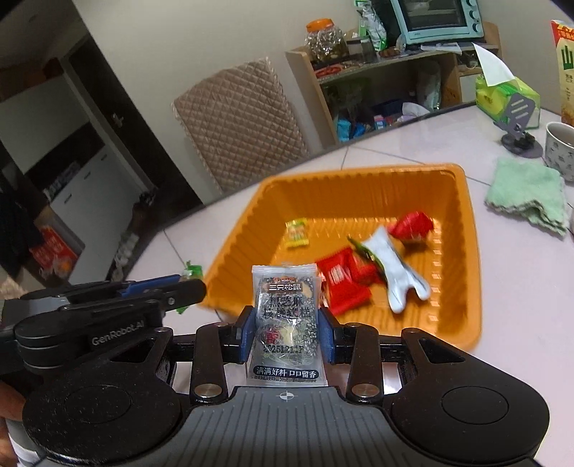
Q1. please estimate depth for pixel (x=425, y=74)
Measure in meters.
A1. 0.885

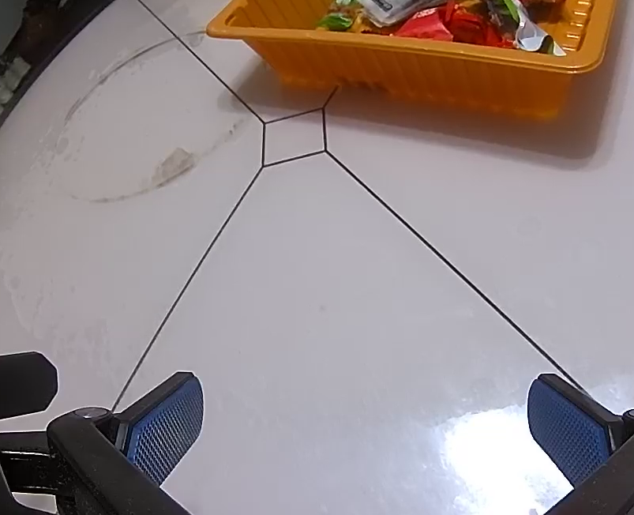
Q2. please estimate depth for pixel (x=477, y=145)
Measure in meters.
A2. 0.356

